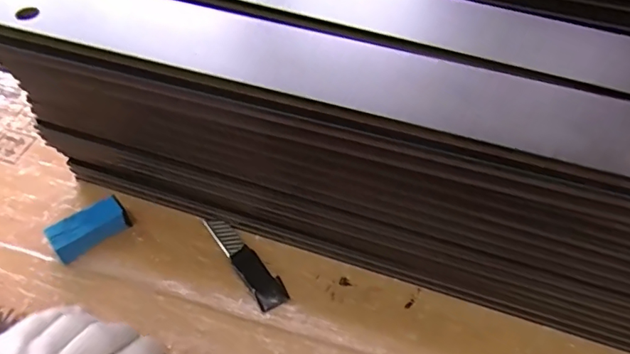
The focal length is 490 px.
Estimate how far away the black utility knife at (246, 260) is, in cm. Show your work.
Edge pixels: (217, 220), (275, 307)
Real size parallel to the image plane ≈ 9.1 cm
Apparent size = √((275 − 217)² + (307 − 220)²) = 105 px
Depth = focal length × real size / apparent size = 490 × 9.1 / 105 = 42.5 cm
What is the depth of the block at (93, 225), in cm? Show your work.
Edge pixels: (52, 248), (123, 206)
Real size parallel to the image plane ≈ 7.1 cm
Apparent size = √((123 − 52)² + (248 − 206)²) = 82 px
Depth = focal length × real size / apparent size = 490 × 7.1 / 82 = 42.4 cm
